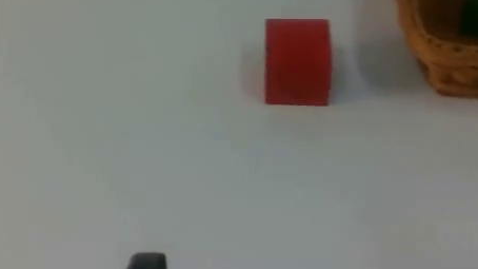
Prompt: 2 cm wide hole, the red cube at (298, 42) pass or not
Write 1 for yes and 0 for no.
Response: 0

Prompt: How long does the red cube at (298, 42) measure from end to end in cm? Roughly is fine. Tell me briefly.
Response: The actual length of the red cube at (298, 42) is close to 7 cm.

